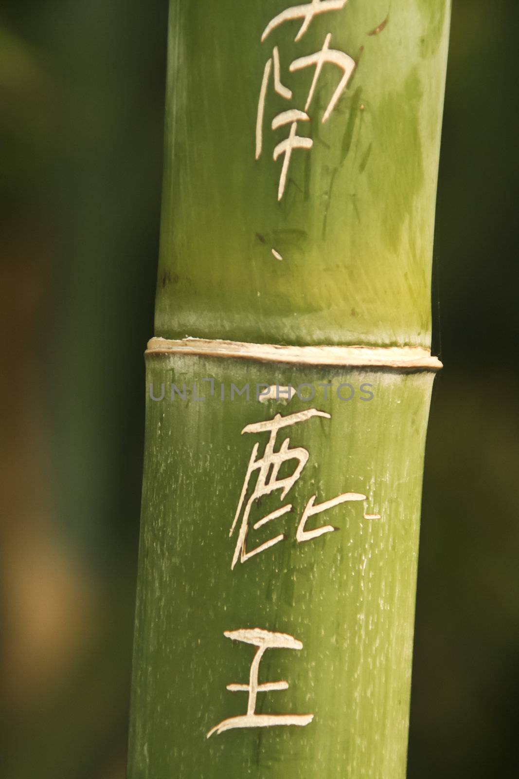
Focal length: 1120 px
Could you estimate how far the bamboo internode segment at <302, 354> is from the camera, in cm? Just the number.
37.6
